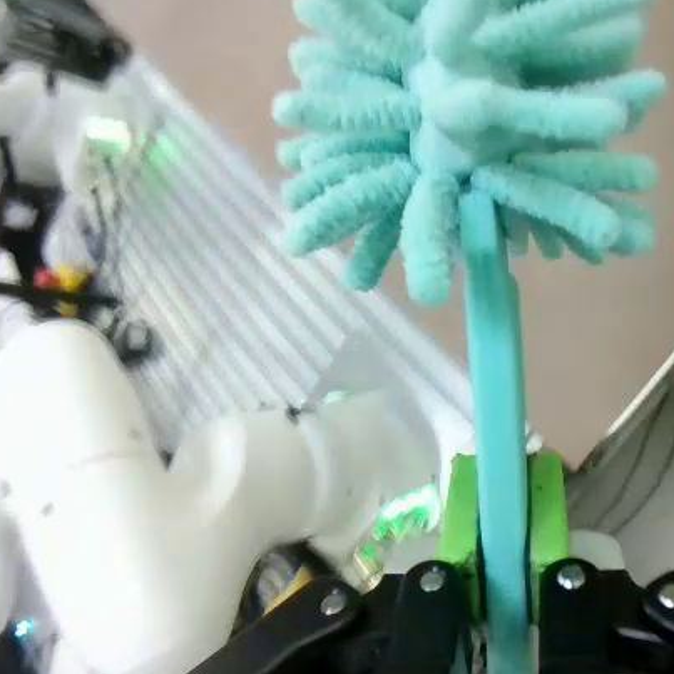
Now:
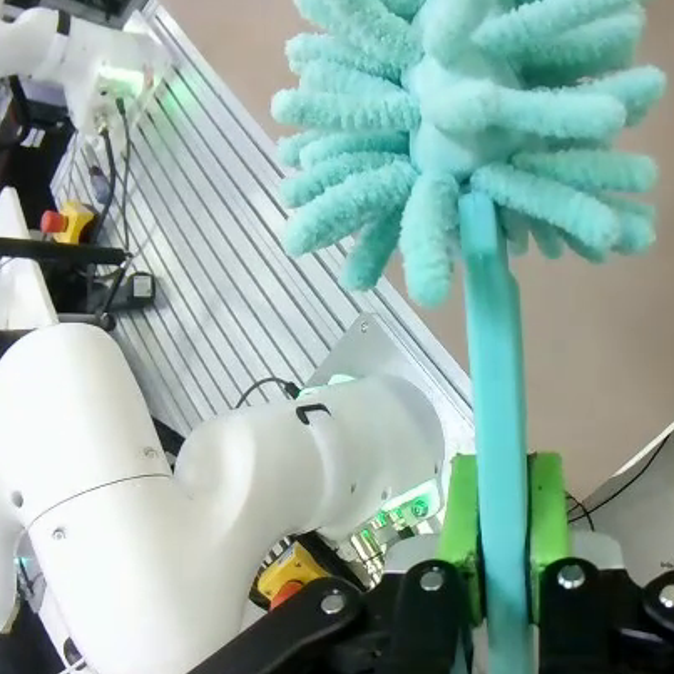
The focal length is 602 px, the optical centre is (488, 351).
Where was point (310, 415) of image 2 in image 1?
[301, 417]
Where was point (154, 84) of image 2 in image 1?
[142, 141]
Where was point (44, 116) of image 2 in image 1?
[34, 194]
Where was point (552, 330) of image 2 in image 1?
[531, 303]
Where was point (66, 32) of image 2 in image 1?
[53, 93]
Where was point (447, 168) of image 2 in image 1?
moved
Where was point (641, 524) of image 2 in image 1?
[656, 549]
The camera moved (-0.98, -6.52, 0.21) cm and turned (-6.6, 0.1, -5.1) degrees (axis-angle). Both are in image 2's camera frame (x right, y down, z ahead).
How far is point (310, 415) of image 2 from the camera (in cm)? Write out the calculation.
Match in image 1: (301, 417)
Lens distortion: too large to triangulate
Depth ≈ 47.3 cm
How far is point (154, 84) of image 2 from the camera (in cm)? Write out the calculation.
Match in image 1: (142, 141)
Lens distortion: too large to triangulate
Depth ≈ 81.2 cm
